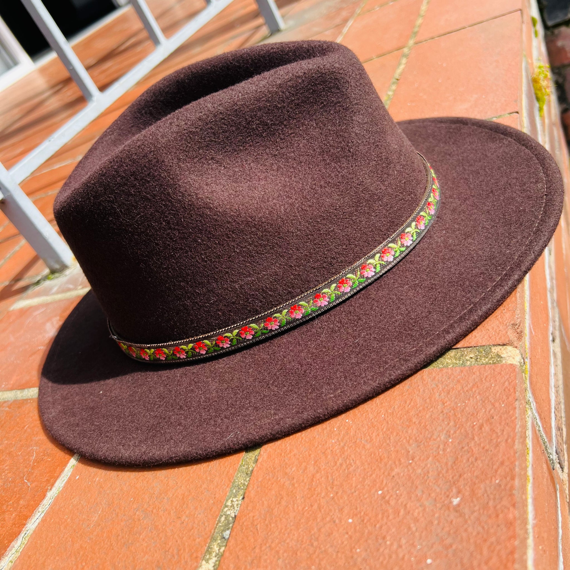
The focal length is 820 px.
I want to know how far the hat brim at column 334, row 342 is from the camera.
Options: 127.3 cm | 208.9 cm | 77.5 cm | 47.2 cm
47.2 cm

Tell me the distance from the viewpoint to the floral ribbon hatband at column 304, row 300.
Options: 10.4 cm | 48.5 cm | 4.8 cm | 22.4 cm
48.5 cm

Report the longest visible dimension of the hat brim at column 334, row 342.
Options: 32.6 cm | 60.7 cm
32.6 cm

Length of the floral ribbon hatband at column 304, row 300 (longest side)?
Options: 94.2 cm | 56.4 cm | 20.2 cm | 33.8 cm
20.2 cm

